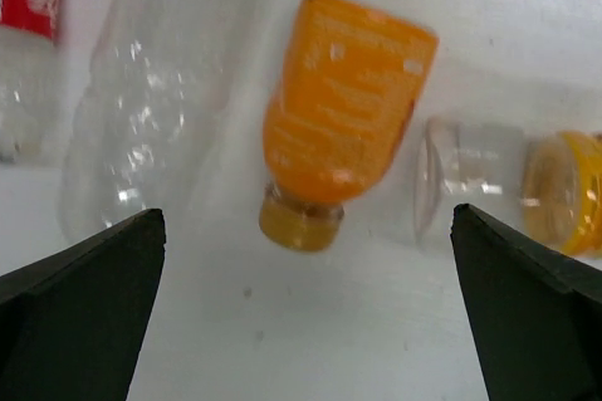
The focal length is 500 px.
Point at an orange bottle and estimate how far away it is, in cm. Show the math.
Position in the image: (342, 106)
Endpoints: (268, 107), (395, 149)
Apparent size = sqrt((395 - 268)**2 + (149 - 107)**2) = 134 px
Real size ~ 5.8 cm
Distance from the camera = focal length * real size / apparent size = 500 * 5.8 / 134 = 21.6 cm
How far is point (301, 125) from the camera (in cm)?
20.6
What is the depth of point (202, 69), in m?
0.263
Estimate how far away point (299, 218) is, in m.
0.234
